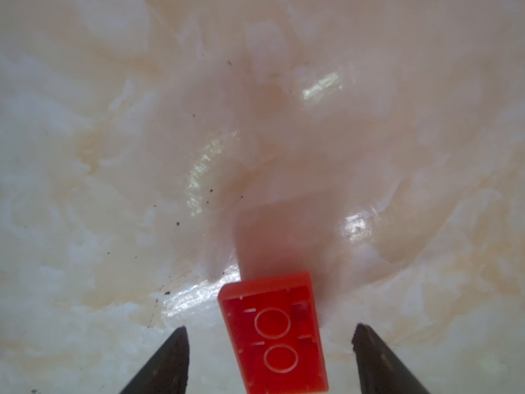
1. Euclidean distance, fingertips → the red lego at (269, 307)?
Approx. 15 millimetres.
